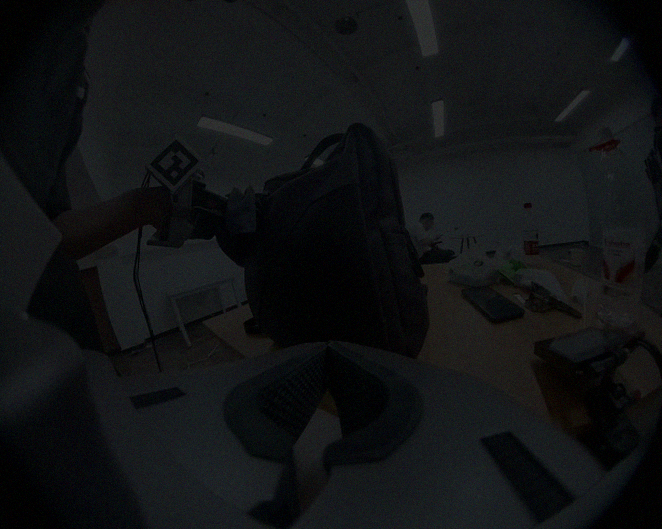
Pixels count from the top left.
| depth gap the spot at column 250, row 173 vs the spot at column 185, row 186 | 323.3cm. |
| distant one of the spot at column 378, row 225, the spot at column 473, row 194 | The spot at column 473, row 194. |
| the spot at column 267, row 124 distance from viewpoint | 236.5cm. |
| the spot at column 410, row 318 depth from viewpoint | 18.8cm. |
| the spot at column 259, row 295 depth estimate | 23.7cm. |
